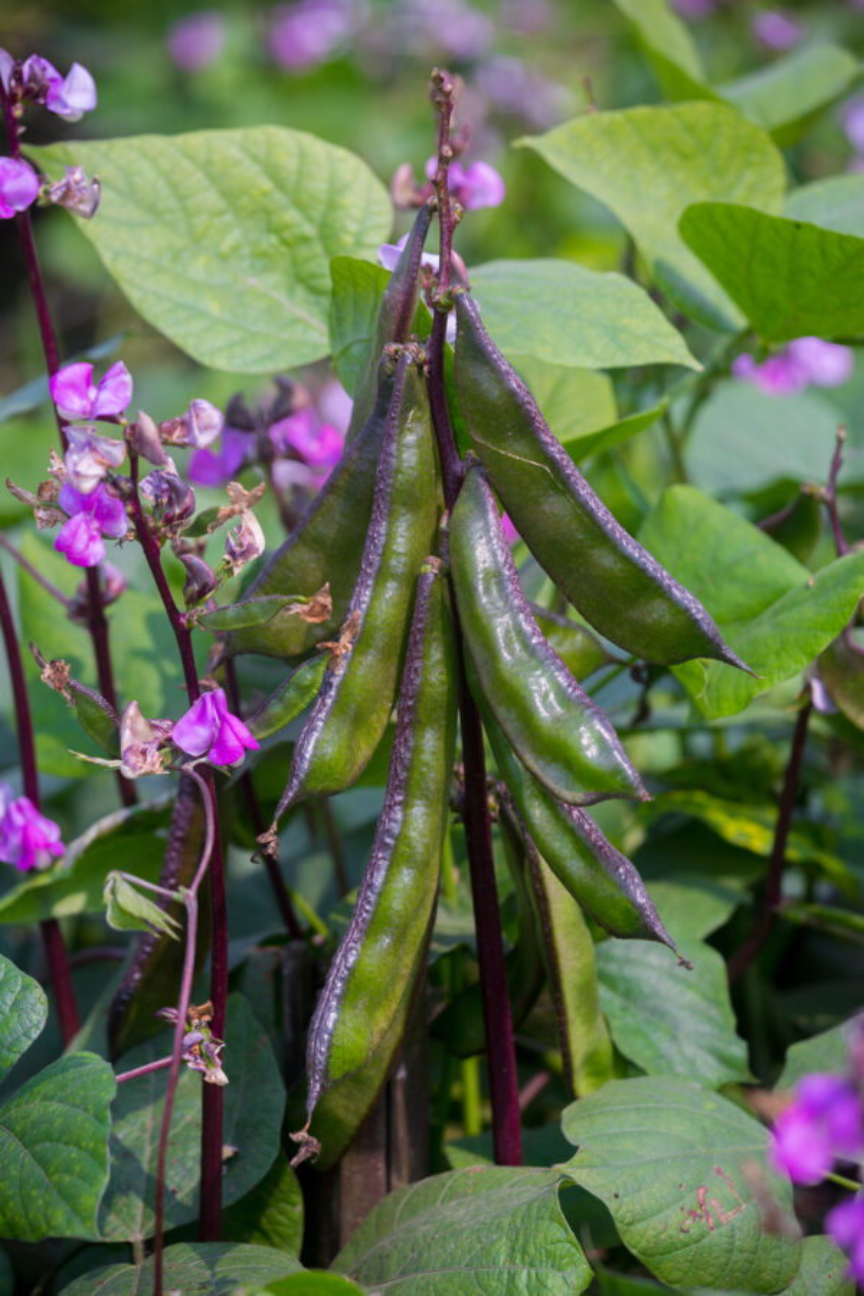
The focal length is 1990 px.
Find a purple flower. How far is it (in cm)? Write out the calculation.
Pixel: (213, 730)
Edges: (185, 714), (255, 750)
Size in the image = √((255 - 185)² + (750 - 714)²) = 79 px
Real size ≈ 1.5 cm
Distance = focal length · real size / size in the image = 1990 · 1.5 / 79 = 37.8 cm
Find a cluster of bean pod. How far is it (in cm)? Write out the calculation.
Pixel: (422, 676)
Edges: (329, 1158), (429, 208)
Size in the image = √((429 - 329)² + (1158 - 208)²) = 955 px
Real size ≈ 18.3 cm
Distance = focal length · real size / size in the image = 1990 · 18.3 / 955 = 38.1 cm
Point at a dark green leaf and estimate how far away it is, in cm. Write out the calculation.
Pixel: (231, 235)
Edges: (38, 163), (369, 252)
Size in the image = √((369 - 38)² + (252 - 163)²) = 343 px
Real size ≈ 8.9 cm
Distance = focal length · real size / size in the image = 1990 · 8.9 / 343 = 51.6 cm
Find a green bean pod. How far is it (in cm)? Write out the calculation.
Pixel: (389, 889)
Edges: (329, 1161), (437, 560)
Size in the image = √((437 - 329)² + (1161 - 560)²) = 611 px
Real size ≈ 11.7 cm
Distance = focal length · real size / size in the image = 1990 · 11.7 / 611 = 38.1 cm
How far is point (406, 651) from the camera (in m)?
0.388
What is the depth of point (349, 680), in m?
0.383
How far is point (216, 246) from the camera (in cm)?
51.9
